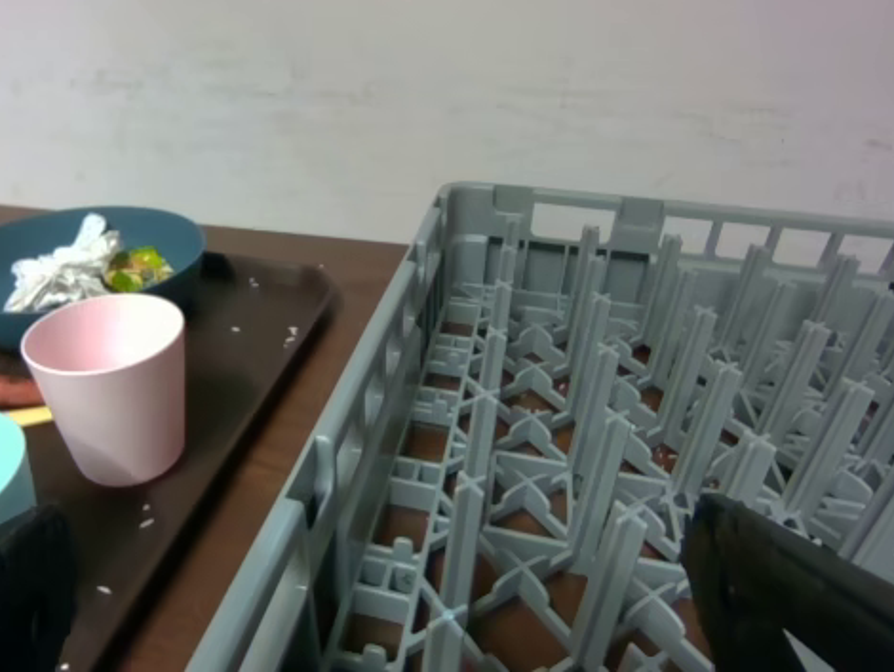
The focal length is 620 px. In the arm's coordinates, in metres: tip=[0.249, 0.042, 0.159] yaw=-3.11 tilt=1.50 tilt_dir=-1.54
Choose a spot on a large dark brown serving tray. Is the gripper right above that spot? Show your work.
Large dark brown serving tray: at (263, 297)
Where the gripper would land: below the picture
Error right in the picture ~ -0.091 m
Error up in the picture ~ 0.398 m
Picture right, in the arm's axes = (cos(yaw), sin(yaw)) = (cos(-3.11), sin(-3.11)) = (-1.000, -0.032)
Picture up, in the arm's axes = (-sin(yaw), cos(yaw)) = (0.032, -1.000)
Move = error right * picture right + error up * picture up = -0.091 * (-1.000, -0.032) + 0.398 * (0.032, -1.000) = (0.104, -0.395) m
Goal = tip + move = (0.249, 0.042) + (0.104, -0.395) = (0.353, -0.353) m
Distance to move = sqrt(0.104**2 + (-0.395)**2) = 0.408 m
Lined up (within 0.02 m)? 0.408 >= 0.02, so no
